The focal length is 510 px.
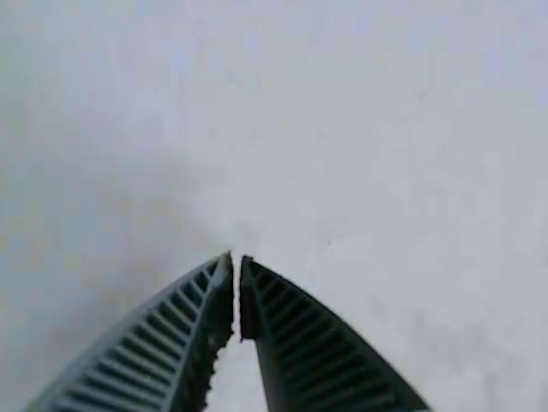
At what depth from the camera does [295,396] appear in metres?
0.090

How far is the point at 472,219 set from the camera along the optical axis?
0.161 metres

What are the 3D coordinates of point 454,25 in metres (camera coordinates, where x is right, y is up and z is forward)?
(0.060, 0.060, 0.169)

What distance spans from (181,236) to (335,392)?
0.075 meters

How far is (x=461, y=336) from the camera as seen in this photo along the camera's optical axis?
0.156 metres

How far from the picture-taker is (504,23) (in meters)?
0.172

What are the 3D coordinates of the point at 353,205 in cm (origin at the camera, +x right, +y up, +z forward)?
(2.4, 0.0, 15.7)

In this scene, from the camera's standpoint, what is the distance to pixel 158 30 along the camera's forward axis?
15.7cm

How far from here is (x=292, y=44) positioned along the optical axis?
0.161m

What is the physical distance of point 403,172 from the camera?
0.160m

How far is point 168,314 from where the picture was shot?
105mm

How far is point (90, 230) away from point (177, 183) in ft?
0.092

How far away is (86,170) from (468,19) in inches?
5.19

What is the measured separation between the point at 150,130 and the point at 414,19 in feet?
0.305

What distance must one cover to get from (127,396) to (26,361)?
0.230 feet

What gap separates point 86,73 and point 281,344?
0.102 meters

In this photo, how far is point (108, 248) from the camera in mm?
147

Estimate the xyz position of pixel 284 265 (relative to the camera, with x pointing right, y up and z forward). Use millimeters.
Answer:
(3, -18, 153)
